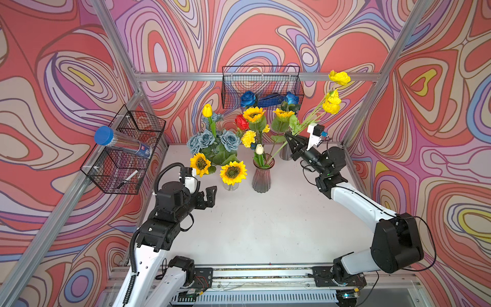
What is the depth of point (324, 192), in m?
0.640
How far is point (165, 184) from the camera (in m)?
0.525
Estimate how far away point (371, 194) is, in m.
1.018
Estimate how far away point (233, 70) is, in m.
0.912
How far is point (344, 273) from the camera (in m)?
0.655
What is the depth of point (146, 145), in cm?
78.4
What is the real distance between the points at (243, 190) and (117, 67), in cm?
80.4
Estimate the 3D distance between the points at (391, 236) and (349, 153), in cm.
90.0
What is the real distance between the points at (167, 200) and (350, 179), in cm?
97.9
